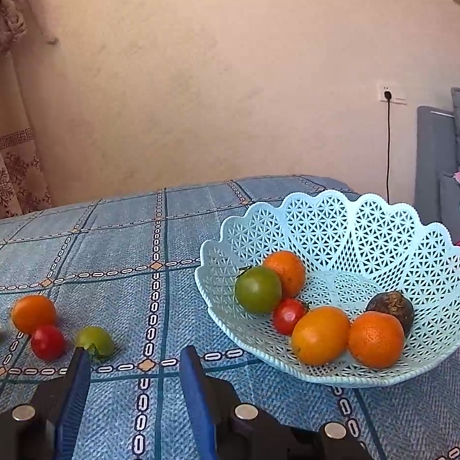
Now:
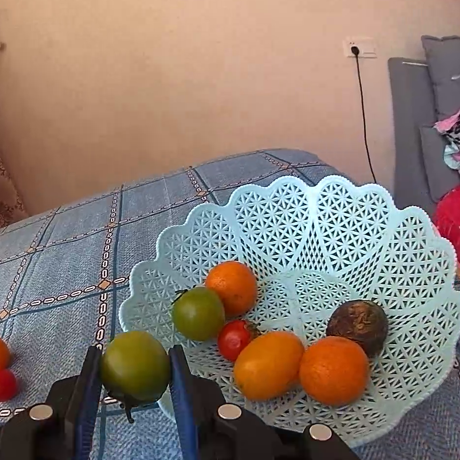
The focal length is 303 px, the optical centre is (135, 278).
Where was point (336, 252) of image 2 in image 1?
[368, 258]
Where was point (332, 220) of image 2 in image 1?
[367, 232]
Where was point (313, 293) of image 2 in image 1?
[350, 288]
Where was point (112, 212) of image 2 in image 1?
[158, 208]
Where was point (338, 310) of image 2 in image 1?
[374, 298]
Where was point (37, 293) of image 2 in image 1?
[85, 267]
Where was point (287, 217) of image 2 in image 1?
[329, 225]
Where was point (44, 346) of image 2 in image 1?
[94, 314]
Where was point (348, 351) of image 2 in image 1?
[391, 322]
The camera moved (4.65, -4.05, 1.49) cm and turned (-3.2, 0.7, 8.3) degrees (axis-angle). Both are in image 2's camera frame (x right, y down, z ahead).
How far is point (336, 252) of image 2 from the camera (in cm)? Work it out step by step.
Same point in image 1: (368, 258)
Lens distortion: too large to triangulate
Estimated depth ≈ 20.6 cm
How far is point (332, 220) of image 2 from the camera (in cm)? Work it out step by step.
Same point in image 1: (367, 232)
Lens distortion: too large to triangulate
Estimated depth ≈ 20.9 cm
